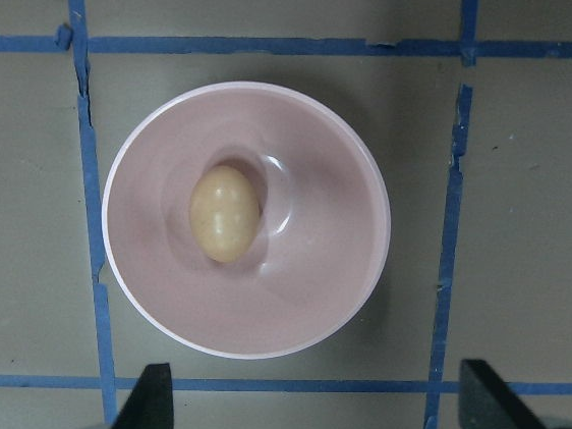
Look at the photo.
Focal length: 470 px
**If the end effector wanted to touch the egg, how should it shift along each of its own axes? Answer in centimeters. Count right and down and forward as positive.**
(-4.3, -4.4, 11.9)

